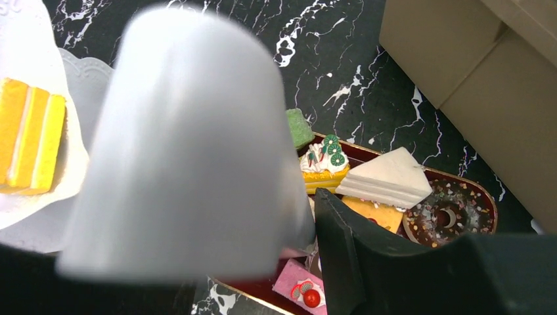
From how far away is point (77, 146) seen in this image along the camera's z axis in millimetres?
180

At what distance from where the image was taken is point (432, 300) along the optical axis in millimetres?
43

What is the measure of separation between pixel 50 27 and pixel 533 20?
295mm

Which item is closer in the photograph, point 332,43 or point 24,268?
point 24,268

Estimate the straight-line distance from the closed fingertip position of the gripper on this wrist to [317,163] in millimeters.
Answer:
109

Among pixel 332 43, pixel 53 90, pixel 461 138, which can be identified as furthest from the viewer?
pixel 332 43

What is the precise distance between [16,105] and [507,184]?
0.379m

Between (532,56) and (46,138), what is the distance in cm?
29.8

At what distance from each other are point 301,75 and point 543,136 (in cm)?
22.3

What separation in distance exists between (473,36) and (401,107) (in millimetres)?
113

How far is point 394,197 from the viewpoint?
0.788ft

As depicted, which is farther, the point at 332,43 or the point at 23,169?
the point at 332,43

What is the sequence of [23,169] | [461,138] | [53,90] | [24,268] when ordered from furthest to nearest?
[461,138] > [53,90] > [23,169] > [24,268]

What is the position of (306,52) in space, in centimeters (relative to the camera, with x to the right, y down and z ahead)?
(3.2, -12.8, 33.7)

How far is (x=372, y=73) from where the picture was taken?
31.9 centimetres

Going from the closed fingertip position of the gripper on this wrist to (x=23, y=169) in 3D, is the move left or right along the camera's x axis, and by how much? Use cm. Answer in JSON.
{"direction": "left", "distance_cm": 14.0}

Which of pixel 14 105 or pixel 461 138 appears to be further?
pixel 461 138

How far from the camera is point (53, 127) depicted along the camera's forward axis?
18.0 cm

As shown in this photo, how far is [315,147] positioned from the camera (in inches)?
10.30

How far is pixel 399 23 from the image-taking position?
0.863ft

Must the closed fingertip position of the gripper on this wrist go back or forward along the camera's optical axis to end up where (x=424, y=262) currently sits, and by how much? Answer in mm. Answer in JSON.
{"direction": "back", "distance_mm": 105}

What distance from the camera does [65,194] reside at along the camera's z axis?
0.170 metres

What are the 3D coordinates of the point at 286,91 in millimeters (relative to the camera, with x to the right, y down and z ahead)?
(8, -79, 327)

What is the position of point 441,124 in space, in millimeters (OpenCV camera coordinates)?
(169, -37, 293)

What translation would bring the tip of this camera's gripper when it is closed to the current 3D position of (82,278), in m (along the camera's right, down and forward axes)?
(-0.025, 0.002, -0.102)

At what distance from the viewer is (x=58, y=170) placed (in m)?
0.179

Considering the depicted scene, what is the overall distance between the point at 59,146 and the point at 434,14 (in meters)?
0.283
